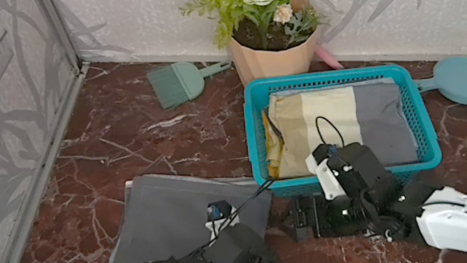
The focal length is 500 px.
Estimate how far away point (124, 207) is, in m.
0.971
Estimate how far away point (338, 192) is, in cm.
71.6
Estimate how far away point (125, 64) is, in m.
1.232
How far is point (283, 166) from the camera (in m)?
0.954
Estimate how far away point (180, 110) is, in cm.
114.1
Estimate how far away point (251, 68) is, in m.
1.046
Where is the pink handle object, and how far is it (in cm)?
(321, 51), 123.5 cm
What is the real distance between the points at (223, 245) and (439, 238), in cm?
26.5
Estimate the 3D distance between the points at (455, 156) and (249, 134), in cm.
43.8
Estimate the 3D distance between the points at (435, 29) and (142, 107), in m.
0.718
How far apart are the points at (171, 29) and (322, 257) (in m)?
0.644
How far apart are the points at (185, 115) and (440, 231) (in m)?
0.691
